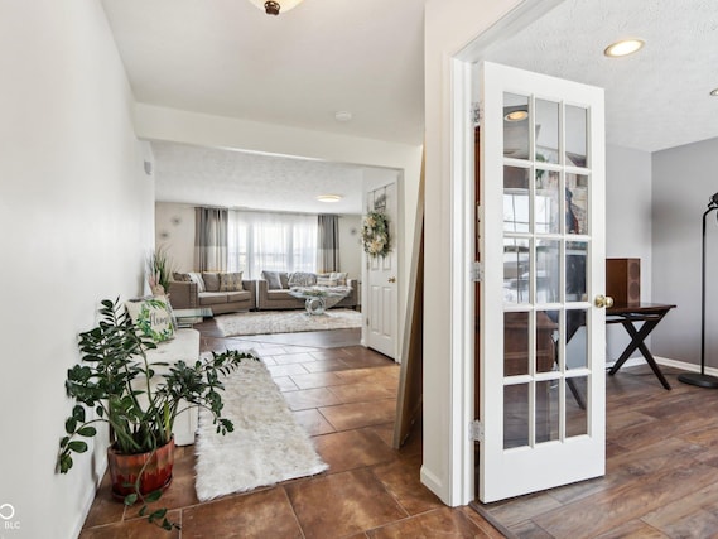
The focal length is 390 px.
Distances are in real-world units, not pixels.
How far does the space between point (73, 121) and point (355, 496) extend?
2049mm

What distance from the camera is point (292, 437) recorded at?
2.45 m

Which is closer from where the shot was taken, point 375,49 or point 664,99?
point 375,49

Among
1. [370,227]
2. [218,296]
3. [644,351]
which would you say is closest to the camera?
[644,351]

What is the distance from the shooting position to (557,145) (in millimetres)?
1892

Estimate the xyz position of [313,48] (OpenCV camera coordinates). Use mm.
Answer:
(-273, -1338, 2348)

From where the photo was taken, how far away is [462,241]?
177 cm

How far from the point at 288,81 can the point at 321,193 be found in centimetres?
468

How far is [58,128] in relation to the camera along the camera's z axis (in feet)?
4.64

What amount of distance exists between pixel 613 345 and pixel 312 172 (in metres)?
4.42

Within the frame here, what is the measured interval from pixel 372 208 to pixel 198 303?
451 centimetres

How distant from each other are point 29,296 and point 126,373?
617 mm

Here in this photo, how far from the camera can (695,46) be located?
218 centimetres

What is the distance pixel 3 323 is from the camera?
99cm

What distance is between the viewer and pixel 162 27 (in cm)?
215

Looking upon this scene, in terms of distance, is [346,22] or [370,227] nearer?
[346,22]

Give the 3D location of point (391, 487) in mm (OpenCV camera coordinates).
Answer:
(165, 1088, 1923)

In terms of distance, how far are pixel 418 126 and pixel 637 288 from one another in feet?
8.31

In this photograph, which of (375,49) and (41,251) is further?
(375,49)

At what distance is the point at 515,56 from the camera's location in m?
2.36

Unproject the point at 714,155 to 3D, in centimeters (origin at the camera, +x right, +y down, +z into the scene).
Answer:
(350, -111, 373)

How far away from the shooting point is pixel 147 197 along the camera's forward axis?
13.7 ft

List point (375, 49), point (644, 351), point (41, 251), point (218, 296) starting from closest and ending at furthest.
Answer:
point (41, 251), point (375, 49), point (644, 351), point (218, 296)
